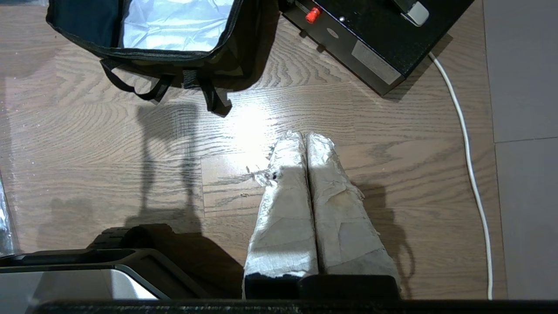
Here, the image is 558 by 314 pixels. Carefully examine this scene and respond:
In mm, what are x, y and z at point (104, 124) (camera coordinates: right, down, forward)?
(-386, -81, 615)

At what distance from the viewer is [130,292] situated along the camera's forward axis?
339 mm

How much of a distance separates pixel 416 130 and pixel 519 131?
17.2cm

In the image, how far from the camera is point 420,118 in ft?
1.880

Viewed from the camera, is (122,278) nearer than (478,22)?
Yes

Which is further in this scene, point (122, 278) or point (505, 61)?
point (505, 61)

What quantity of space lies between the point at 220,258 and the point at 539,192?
0.605m

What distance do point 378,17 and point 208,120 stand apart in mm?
378

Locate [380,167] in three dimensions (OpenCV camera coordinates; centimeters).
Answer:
(20.9, 1.4, 57.6)

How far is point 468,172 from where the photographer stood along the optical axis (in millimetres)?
564

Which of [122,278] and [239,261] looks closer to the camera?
[122,278]

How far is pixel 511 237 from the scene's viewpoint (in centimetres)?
54.5

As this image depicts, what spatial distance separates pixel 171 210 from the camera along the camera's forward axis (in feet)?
1.983

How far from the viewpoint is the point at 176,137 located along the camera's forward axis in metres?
0.606

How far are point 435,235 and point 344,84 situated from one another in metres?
0.364

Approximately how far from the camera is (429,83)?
1.882 ft

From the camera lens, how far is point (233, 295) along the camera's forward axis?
0.596 meters
